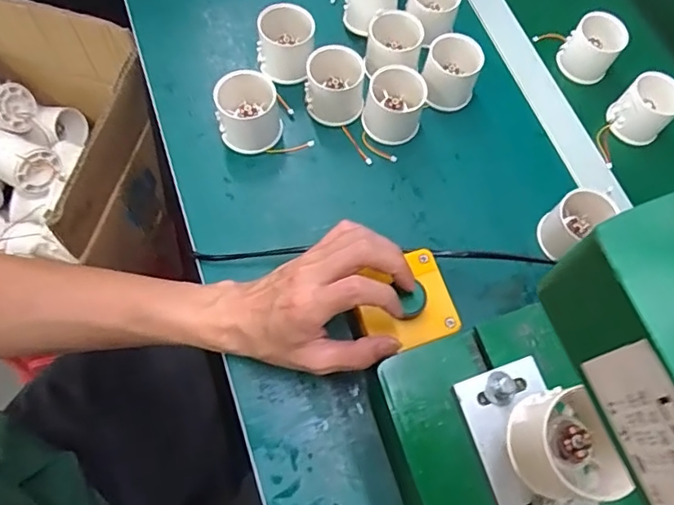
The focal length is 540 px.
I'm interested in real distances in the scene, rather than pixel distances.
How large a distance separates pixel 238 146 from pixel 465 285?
23.7 cm

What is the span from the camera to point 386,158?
487mm

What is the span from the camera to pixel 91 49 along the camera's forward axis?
568mm

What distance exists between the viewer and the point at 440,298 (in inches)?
15.44

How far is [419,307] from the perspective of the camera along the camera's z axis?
15.03 inches

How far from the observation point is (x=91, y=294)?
405 mm

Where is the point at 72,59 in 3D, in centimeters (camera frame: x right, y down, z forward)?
(-28.1, -20.8, 58.9)

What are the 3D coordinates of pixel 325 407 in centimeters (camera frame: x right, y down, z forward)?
(-0.7, 11.6, 42.0)

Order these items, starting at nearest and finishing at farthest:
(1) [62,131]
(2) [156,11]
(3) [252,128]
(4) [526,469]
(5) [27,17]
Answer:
1. (4) [526,469]
2. (3) [252,128]
3. (5) [27,17]
4. (1) [62,131]
5. (2) [156,11]

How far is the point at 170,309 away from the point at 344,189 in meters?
0.173

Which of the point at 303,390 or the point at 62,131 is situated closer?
the point at 303,390

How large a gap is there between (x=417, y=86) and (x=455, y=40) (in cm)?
5.6

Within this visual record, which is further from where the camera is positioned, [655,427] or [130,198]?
[130,198]

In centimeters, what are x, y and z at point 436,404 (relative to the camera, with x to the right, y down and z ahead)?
(6.7, 10.0, 36.0)

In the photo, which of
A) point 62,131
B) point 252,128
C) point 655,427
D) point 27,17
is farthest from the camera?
point 62,131

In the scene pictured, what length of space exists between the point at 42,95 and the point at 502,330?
59.7cm

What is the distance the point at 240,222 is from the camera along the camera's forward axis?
1.527ft

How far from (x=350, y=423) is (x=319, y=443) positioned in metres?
0.026

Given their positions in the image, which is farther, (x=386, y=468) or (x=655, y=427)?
(x=386, y=468)

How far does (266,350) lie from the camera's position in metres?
0.388

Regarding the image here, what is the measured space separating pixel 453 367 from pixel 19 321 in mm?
298

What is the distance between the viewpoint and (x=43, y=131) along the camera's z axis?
66.5 cm

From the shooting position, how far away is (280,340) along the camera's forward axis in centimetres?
37.7
